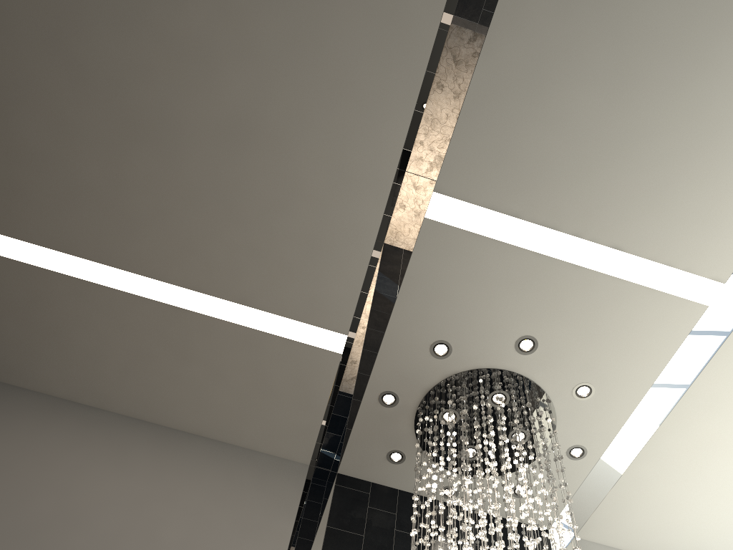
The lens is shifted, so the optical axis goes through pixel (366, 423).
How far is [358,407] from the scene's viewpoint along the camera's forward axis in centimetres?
580

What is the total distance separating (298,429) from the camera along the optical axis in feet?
19.8

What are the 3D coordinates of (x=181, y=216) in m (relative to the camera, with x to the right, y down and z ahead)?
(-1.44, -1.61, 4.80)

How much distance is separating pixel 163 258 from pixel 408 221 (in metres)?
2.02

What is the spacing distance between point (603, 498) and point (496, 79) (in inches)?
158

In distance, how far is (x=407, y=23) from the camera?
386 centimetres

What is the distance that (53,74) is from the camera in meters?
4.26

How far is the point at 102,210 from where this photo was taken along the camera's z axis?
15.9ft

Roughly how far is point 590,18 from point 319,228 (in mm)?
2210

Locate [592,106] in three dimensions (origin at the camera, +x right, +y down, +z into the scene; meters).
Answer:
(1.48, -2.07, 4.04)

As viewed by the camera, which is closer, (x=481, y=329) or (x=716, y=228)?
(x=716, y=228)

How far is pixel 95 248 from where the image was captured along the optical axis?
5.05 m

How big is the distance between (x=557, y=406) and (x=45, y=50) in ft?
15.6

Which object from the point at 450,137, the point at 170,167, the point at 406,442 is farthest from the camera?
the point at 406,442

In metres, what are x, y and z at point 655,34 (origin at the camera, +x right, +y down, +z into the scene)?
(1.76, -2.37, 3.76)

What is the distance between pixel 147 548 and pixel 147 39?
3.73 metres

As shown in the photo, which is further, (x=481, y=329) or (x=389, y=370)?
(x=389, y=370)

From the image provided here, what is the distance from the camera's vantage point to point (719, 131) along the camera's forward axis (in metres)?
4.05

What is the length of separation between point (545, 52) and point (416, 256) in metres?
1.57

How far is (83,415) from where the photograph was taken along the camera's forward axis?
6018mm

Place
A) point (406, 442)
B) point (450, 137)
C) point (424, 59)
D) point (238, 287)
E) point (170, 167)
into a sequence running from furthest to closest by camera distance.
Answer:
point (406, 442), point (238, 287), point (170, 167), point (450, 137), point (424, 59)

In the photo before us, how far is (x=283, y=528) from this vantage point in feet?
18.5

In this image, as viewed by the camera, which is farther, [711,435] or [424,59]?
[711,435]
